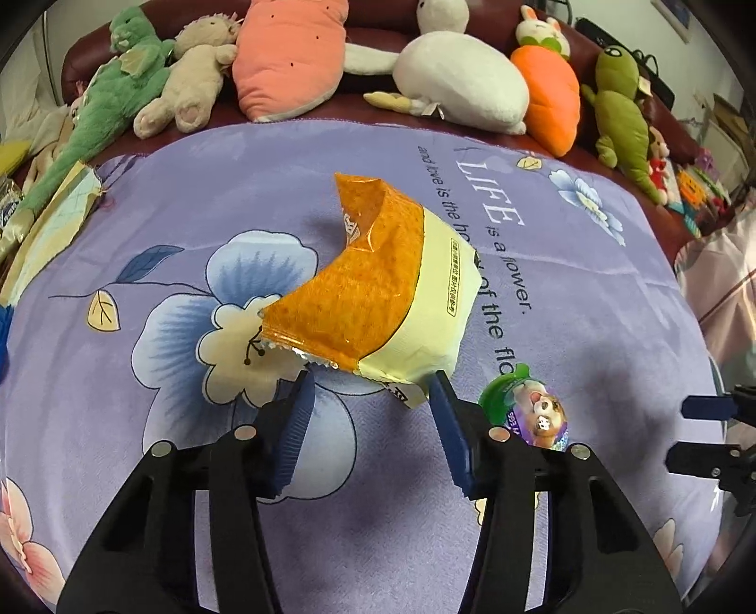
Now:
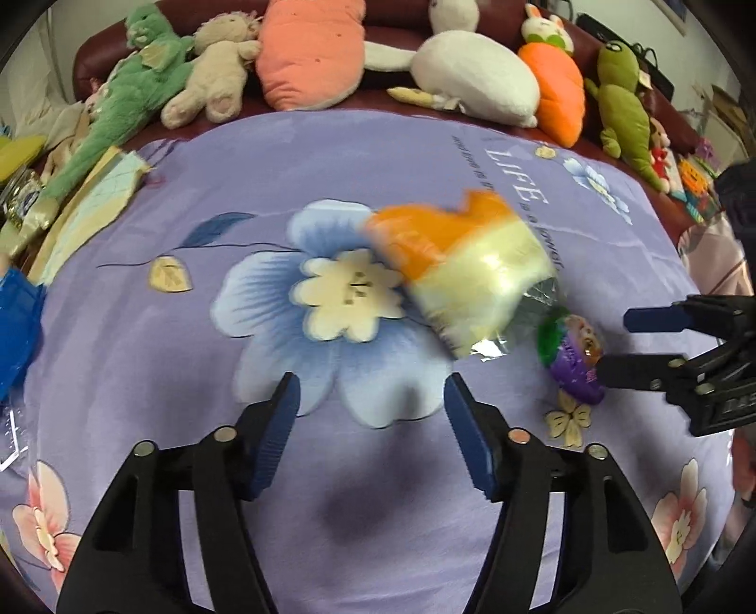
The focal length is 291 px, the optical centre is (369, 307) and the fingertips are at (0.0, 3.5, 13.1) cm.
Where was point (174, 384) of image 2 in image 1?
[101, 425]
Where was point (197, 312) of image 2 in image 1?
[121, 355]
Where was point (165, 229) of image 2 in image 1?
[109, 258]
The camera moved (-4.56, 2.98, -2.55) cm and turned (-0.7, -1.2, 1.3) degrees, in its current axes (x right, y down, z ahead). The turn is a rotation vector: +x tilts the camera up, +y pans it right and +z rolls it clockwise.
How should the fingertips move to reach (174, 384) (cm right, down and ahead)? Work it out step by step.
Match in image 1: (101, 425)
Lens distortion: too large to triangulate
Estimated depth ≈ 13.6 cm
Right of the camera ≈ -11.3 cm
Down from the camera ≈ 4.5 cm
From the fingertips = (right, down, depth) - fingertips = (-11.3, 4.5, 13.6) - (0.0, 3.5, 13.1) = (-11.3, 1.0, 0.5) cm
Between the fingers? no
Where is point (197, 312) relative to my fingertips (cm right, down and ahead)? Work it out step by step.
Match in image 1: (121, 355)
Lens distortion: too large to triangulate
Estimated depth ≈ 16.2 cm
Right of the camera ≈ -11.0 cm
Down from the camera ≈ 0.4 cm
From the fingertips = (right, down, depth) - fingertips = (-11.0, 0.4, 16.2) - (0.0, 3.5, 13.1) = (-11.0, -3.1, 3.1) cm
Between the fingers? no
